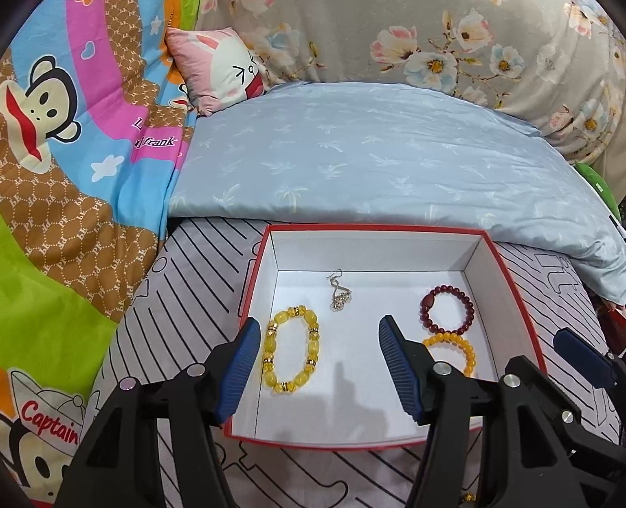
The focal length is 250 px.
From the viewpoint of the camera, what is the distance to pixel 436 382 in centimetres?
6.7

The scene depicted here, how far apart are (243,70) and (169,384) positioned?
913 mm

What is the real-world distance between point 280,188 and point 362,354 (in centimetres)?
22.7

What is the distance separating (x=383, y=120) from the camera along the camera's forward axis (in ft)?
1.776

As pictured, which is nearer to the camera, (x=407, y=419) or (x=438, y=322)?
(x=407, y=419)

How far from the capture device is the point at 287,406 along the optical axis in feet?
0.572

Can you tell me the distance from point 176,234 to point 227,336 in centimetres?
18.9

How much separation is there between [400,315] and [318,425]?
0.129 m

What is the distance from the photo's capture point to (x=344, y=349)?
0.685 feet

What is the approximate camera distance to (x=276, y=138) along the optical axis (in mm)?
448

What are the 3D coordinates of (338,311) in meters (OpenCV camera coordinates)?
(0.024, 0.056, 0.238)

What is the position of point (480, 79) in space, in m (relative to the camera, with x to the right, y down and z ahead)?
(0.670, -0.707, 0.654)

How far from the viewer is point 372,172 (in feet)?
1.155

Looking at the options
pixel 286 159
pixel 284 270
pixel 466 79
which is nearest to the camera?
pixel 284 270

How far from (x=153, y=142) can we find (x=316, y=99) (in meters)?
0.520

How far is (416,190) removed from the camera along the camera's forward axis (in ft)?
1.053

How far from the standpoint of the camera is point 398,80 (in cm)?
78.0

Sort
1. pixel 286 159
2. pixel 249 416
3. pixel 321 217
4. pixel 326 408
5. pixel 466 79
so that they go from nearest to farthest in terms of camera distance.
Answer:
pixel 249 416, pixel 326 408, pixel 321 217, pixel 286 159, pixel 466 79

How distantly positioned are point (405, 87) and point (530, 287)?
886 millimetres

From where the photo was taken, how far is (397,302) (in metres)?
0.241

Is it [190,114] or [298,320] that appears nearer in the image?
[298,320]

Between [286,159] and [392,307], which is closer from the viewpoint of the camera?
[392,307]

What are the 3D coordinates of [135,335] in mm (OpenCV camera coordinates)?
(-193, 88, 212)
